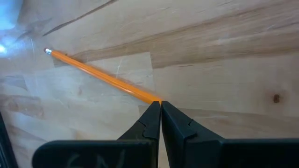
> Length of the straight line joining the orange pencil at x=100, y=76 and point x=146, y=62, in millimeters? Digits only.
56
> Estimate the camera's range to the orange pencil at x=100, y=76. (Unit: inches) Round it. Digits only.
6
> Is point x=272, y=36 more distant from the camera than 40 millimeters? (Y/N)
Y
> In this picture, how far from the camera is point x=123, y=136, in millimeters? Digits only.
62
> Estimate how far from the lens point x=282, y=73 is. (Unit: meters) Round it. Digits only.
0.07
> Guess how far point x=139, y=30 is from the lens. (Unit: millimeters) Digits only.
114
